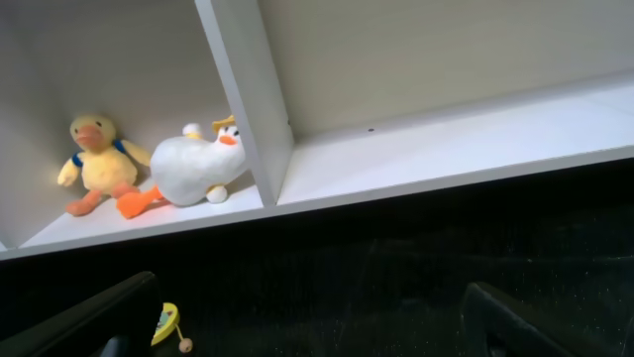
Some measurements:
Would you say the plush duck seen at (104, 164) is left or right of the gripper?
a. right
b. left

b. left

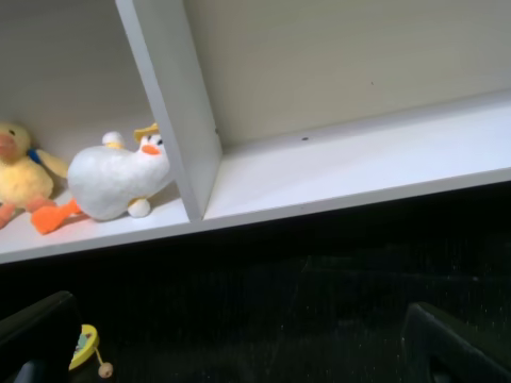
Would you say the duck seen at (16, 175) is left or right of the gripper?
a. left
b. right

a. left

